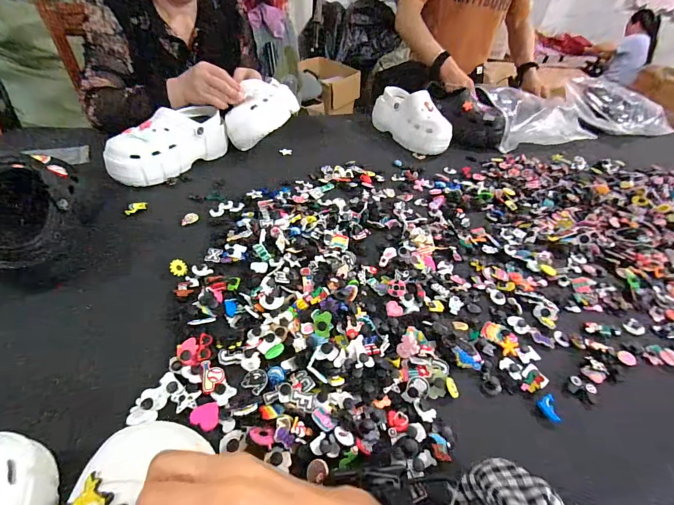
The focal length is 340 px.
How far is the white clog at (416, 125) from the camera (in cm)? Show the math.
Opposite edges: (372, 123), (450, 123)
Real span ~ 20.1 cm
Span in the image = 450 - 372 = 78 px
Depth = focal length * real span / span in the image = 340 * 20.1 / 78 = 87.6 cm
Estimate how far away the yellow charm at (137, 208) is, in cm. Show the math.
Opposite edges: (123, 212), (148, 204)
Real span ~ 4.3 cm
Span in the image = sqrt((148 - 123)**2 + (212 - 204)**2) = 26 px
Depth = focal length * real span / span in the image = 340 * 4.3 / 26 = 56.2 cm
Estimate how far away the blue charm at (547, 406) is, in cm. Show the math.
Opposite edges: (545, 394), (555, 423)
Real span ~ 3.5 cm
Span in the image = sqrt((555 - 545)**2 + (423 - 394)**2) = 31 px
Depth = focal length * real span / span in the image = 340 * 3.5 / 31 = 38.4 cm
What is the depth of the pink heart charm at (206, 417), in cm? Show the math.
Opposite edges: (189, 417), (219, 417)
Real span ~ 3.0 cm
Span in the image = 219 - 189 = 30 px
Depth = focal length * real span / span in the image = 340 * 3.0 / 30 = 34.0 cm
